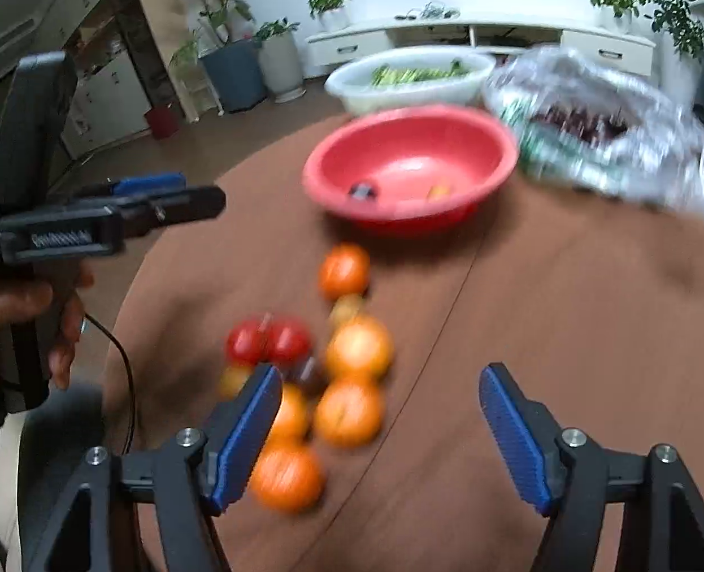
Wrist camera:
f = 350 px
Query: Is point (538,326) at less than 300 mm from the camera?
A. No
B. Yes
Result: B
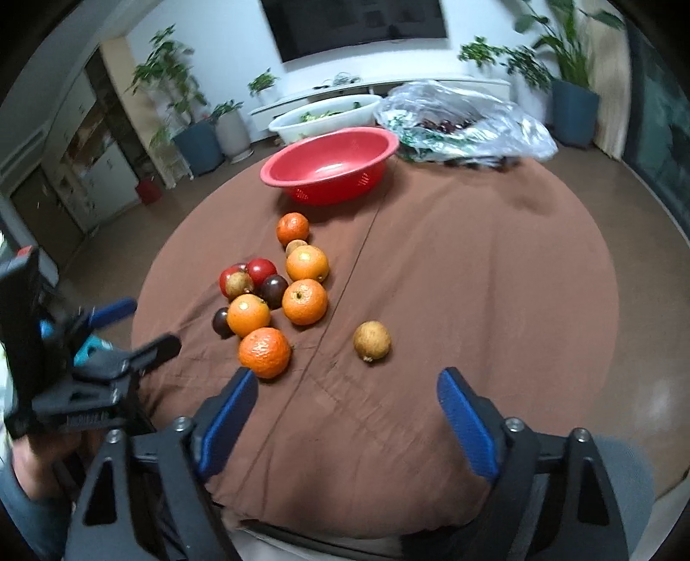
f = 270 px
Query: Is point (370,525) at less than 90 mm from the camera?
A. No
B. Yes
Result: A
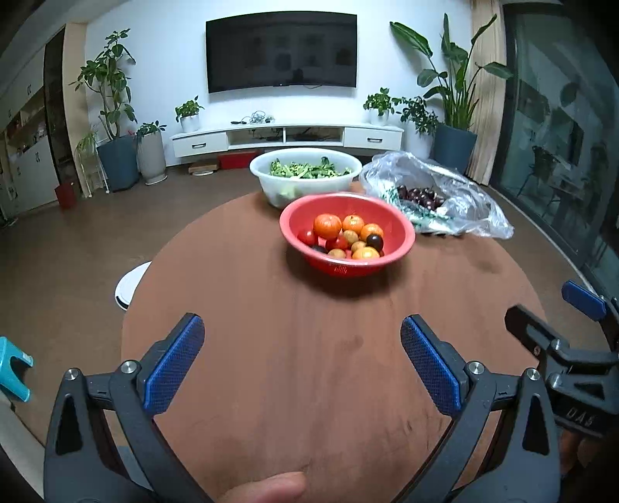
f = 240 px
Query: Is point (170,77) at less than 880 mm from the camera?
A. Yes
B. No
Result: B
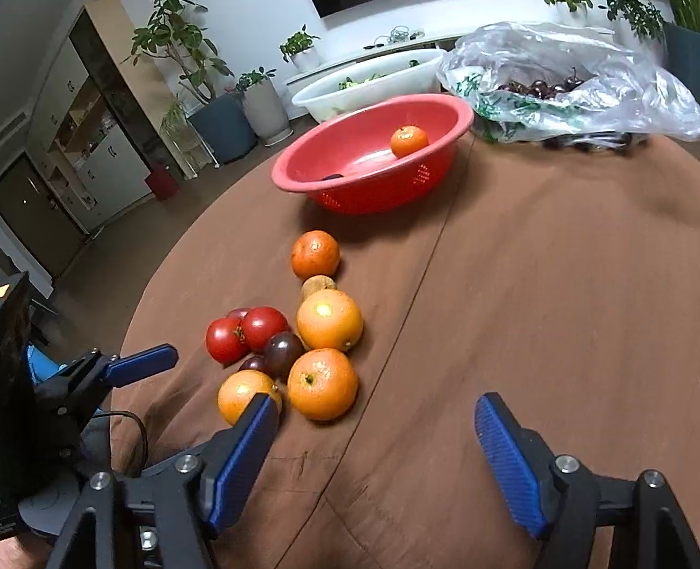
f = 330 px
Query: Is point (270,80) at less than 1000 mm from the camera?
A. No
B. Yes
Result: A
